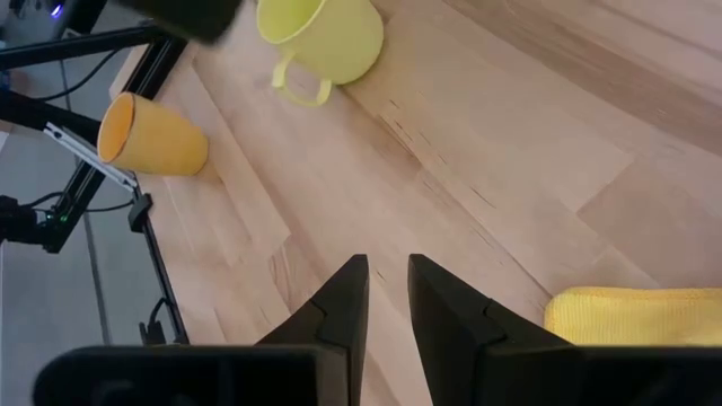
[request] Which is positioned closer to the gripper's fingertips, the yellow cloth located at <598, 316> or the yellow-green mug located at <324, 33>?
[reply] The yellow cloth.
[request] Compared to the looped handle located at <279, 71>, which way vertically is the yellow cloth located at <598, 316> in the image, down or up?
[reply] Down.
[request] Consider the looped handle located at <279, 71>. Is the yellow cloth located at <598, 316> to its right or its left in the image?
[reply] Right.
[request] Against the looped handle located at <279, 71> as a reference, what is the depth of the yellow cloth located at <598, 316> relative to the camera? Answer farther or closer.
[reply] Closer.
